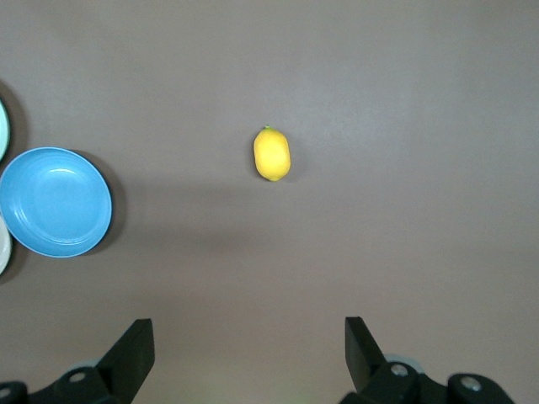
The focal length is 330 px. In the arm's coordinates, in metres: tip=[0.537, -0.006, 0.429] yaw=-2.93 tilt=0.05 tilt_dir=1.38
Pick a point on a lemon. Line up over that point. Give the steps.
Lemon: pixel (271, 154)
Where the gripper would land: (267, 198)
Offset right in the image ~ 0.008 m
Offset up in the image ~ 0.079 m
Image right, in the arm's axes = (cos(yaw), sin(yaw)) = (cos(-2.93), sin(-2.93)) = (-0.978, -0.210)
Image up, in the arm's axes = (-sin(yaw), cos(yaw)) = (0.210, -0.978)
Move = offset right * image right + offset up * image up = 0.008 * (-0.978, -0.210) + 0.079 * (0.210, -0.978) = (0.009, -0.079) m
Goal = tip + move = (0.537, -0.006) + (0.009, -0.079) = (0.546, -0.085) m
Distance to move = sqrt(0.009**2 + (-0.079)**2) = 0.080 m
Lined up before moving (within 0.02 m)? 0.080 >= 0.02, so no
